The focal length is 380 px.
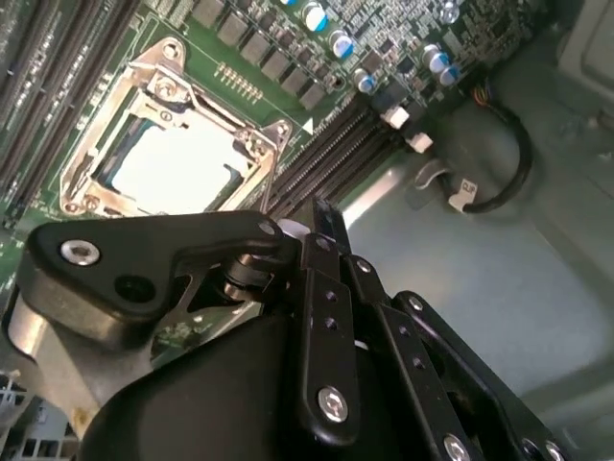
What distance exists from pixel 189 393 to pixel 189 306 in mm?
37

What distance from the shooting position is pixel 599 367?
11.2 cm

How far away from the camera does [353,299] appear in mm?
105

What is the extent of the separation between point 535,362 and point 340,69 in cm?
13.4

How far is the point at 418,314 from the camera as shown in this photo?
10.8 cm

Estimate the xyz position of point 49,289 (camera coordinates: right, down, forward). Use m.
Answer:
(-0.042, 0.010, 0.062)

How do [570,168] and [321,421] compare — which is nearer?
[321,421]

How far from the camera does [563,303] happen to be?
12.7cm

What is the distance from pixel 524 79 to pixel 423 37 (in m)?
0.048

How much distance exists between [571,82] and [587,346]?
0.086 meters

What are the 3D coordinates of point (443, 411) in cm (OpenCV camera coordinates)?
(2.6, 3.4, 7.1)

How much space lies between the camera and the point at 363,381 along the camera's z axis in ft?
0.260

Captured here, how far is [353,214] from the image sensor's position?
218 millimetres

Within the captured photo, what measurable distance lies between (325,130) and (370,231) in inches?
2.39

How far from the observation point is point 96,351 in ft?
0.211

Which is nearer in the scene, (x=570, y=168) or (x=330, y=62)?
(x=570, y=168)

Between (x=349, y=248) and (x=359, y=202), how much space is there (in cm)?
9.1

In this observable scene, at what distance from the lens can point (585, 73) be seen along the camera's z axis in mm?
117

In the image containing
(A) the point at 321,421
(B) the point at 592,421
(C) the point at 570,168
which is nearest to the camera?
(A) the point at 321,421

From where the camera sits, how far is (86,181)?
0.557ft

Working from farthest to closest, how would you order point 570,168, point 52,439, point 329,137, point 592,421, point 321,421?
point 52,439, point 329,137, point 570,168, point 592,421, point 321,421

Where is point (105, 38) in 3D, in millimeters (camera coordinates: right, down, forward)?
(-72, -69, 135)
